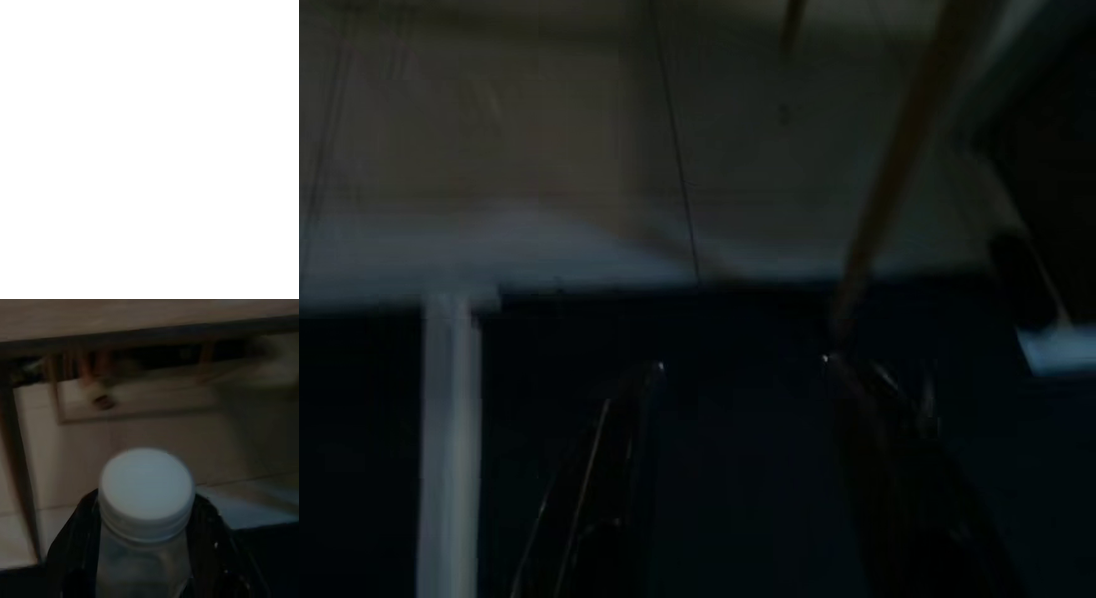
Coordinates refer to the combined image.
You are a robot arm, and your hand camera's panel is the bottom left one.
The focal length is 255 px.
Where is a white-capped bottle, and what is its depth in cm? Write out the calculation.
Location: (145, 504)
Edges: (102, 522), (186, 524)
Size in the image = sqrt((186 - 102)^2 + (524 - 522)^2) = 84 px
Physical size ≈ 2.6 cm
Distance = focal length * physical size / size in the image = 255 * 2.6 / 84 = 7.9 cm
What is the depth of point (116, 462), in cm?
8.6
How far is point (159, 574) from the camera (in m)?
0.088
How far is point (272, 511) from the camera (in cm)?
87.8
